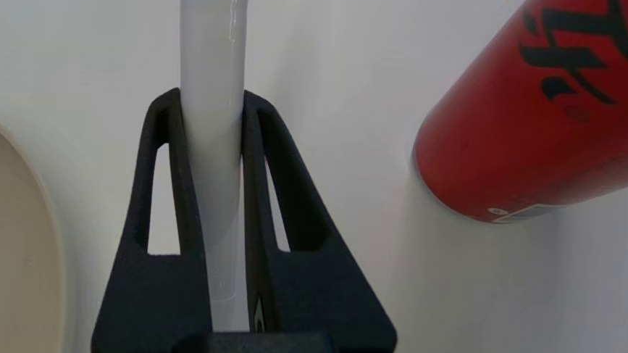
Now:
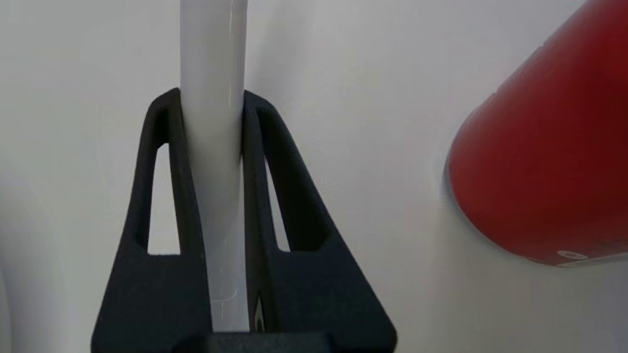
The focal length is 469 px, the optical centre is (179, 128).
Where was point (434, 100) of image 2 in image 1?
[410, 97]
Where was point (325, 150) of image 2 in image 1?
[323, 136]
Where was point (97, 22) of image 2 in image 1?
[133, 26]
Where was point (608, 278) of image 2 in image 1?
[532, 234]
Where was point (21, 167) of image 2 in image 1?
[74, 146]
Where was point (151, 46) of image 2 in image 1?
[180, 48]
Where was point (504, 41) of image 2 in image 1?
[468, 50]
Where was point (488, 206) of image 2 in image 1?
[444, 179]
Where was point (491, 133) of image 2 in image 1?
[447, 124]
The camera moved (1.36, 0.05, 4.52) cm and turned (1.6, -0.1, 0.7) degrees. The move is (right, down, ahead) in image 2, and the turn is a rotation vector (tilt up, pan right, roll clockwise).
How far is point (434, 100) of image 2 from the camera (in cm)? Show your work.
In image 1: (410, 97)
Lens distortion: small
Corrected for the turn = (410, 97) rotated by (-1.6, 0.1, -0.7) degrees = (410, 107)
Shift in x = 410 - 434 = -24 px
Pixels from centre = 410 - 179 = 231 px
Depth = (focal length * move right - pixels from centre * move ahead) / shift = (469 * 1.36 - 231 * 4.52) / (-24) = (637.84 - 1044.12) / (-24) = -406.28 / (-24) = 16.9 cm
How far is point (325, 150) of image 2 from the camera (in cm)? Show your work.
In image 1: (323, 136)
Lens distortion: small
Corrected for the turn = (323, 136) rotated by (-1.6, 0.1, -0.7) degrees = (324, 147)
Shift in y = 147 - 150 = -3 px, too small to triangulate
Depth by eye: about 17.8 cm
